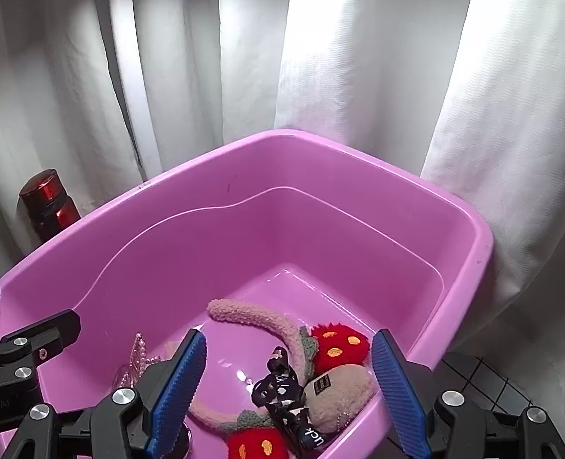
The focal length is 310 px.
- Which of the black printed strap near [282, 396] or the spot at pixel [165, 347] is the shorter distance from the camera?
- The black printed strap near [282, 396].
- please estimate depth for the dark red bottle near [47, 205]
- 31 cm from the camera.
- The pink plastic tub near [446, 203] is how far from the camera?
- Estimated at 22 cm.
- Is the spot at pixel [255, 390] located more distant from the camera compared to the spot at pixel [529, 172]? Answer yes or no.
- Yes.
